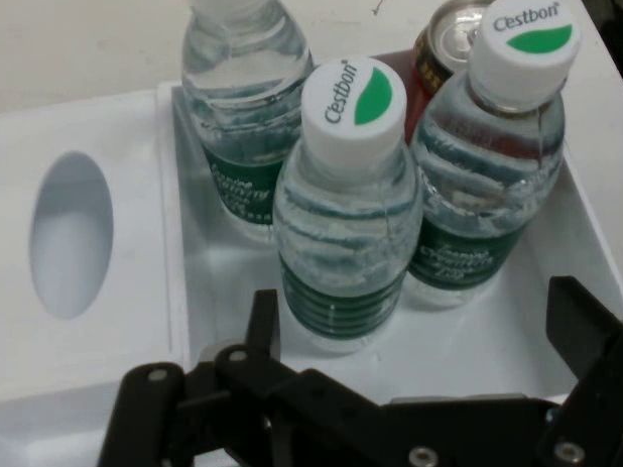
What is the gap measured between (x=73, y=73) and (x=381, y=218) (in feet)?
1.043

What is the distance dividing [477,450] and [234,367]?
5.3 centimetres

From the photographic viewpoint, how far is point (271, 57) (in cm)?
23.9

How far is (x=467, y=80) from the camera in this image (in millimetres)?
211

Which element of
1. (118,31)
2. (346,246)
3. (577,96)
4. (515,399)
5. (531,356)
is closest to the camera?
(515,399)

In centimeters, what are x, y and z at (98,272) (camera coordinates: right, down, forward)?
(-12.4, 2.3, 35.6)

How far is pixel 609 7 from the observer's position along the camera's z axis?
1.165 metres

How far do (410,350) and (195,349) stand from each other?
0.124 m

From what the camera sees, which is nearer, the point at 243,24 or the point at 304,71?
the point at 243,24

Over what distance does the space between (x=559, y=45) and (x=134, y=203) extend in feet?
0.661

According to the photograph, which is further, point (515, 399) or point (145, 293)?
point (145, 293)

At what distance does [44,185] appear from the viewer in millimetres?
310

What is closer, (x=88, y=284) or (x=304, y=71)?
(x=304, y=71)

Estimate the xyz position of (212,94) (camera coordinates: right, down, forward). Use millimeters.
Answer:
(-41, -57, 250)

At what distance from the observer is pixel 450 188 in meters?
0.239

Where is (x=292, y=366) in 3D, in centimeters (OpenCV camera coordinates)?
(-1.0, 7.4, 33.7)

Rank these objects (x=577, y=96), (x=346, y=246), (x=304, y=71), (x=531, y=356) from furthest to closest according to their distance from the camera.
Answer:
1. (x=577, y=96)
2. (x=531, y=356)
3. (x=304, y=71)
4. (x=346, y=246)

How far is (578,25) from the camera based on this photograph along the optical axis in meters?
0.191

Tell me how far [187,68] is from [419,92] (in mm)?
115

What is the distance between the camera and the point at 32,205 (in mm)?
302

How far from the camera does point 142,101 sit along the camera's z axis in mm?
326

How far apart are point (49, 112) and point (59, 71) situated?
0.444ft

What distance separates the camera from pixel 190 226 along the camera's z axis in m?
0.317
